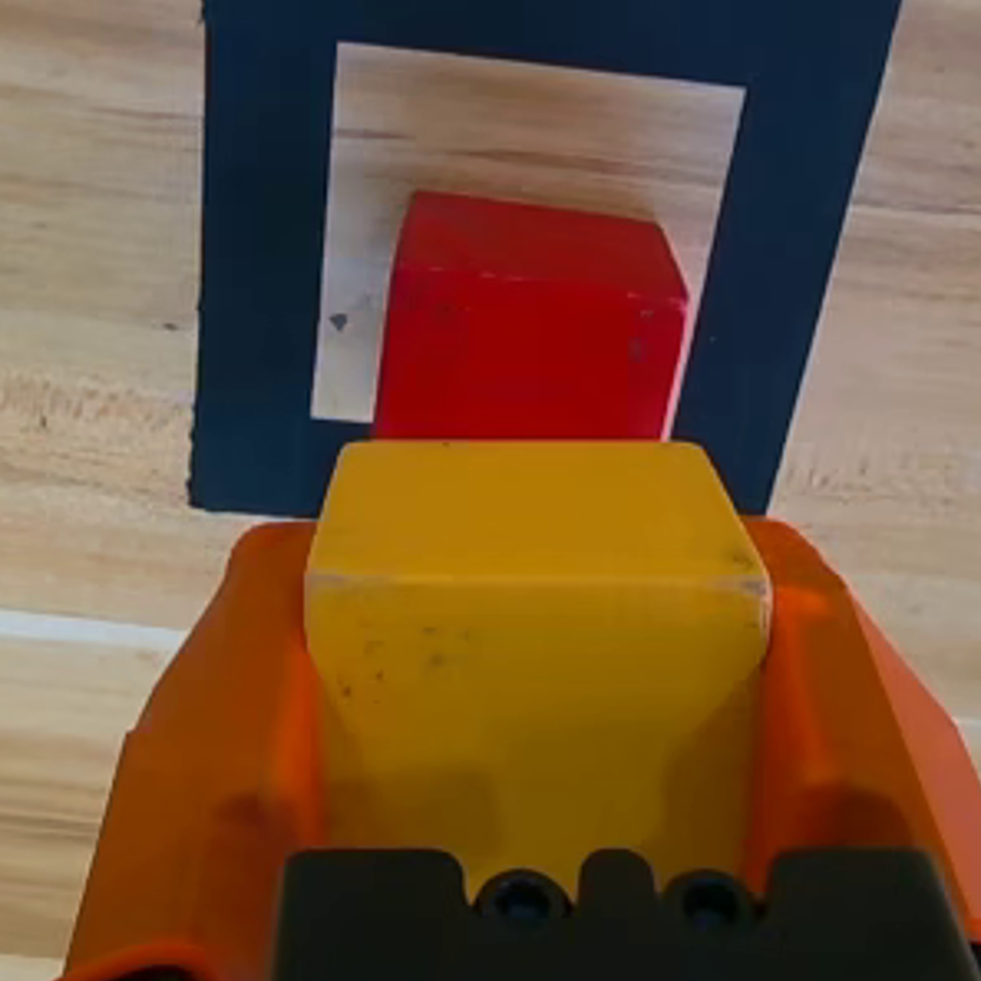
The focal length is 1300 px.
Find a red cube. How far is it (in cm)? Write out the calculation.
Position in the image: (540, 318)
Edge pixels: (389, 313), (681, 345)
Apparent size = sqrt((681 - 389)^2 + (345 - 313)^2) = 294 px
Actual size: about 4.0 cm
Depth = focal length * actual size / apparent size = 1300 * 4.0 / 294 = 17.7 cm
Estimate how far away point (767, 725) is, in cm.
12.0
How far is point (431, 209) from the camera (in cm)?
19.8
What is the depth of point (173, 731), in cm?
11.0
